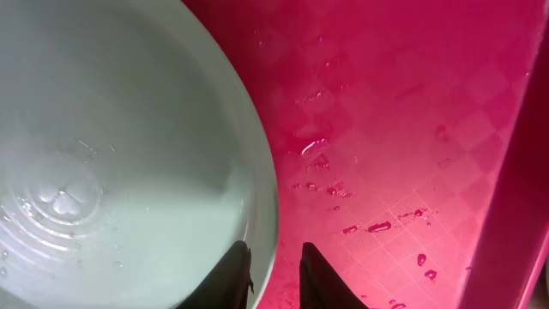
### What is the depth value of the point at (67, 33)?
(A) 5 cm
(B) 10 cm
B

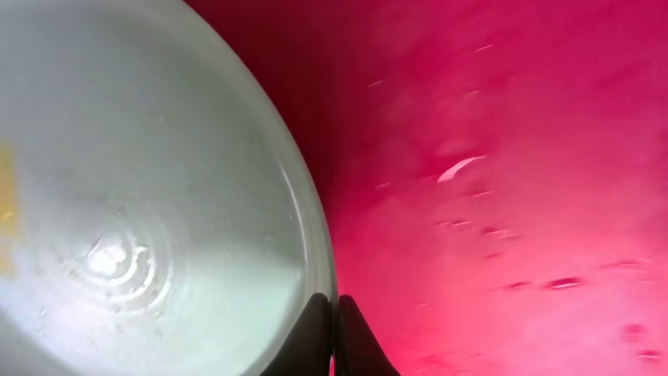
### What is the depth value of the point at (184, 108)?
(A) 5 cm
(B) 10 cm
B

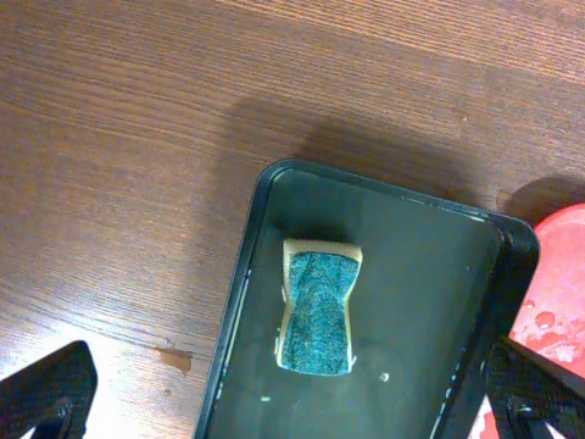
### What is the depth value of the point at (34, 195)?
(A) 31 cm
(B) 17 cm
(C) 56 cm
A

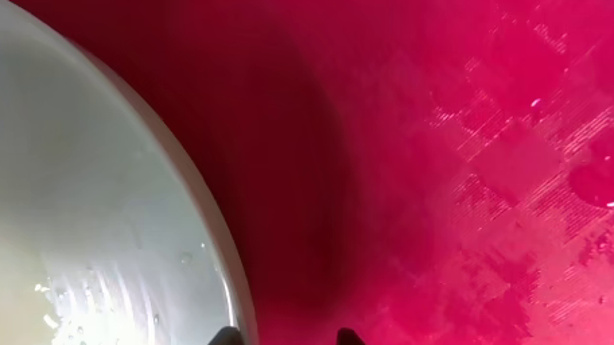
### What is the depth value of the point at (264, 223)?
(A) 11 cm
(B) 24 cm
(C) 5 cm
A

